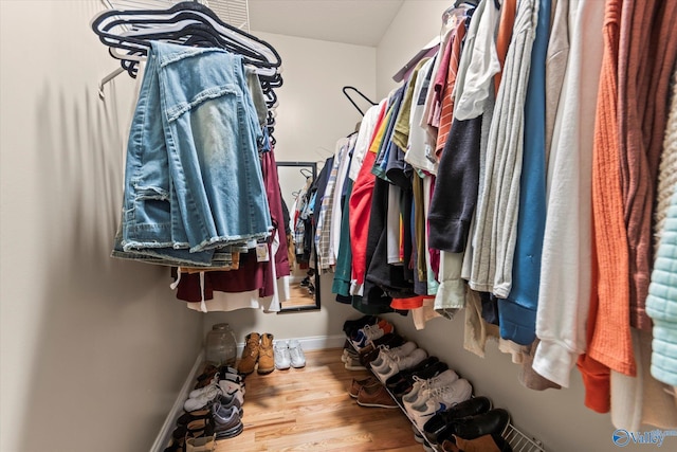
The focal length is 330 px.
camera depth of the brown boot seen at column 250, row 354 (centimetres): 192
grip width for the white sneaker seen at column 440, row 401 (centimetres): 10
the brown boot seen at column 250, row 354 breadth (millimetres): 96
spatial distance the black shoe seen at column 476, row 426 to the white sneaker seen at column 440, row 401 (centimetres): 18
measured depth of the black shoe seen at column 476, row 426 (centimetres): 118
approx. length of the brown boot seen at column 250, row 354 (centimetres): 25
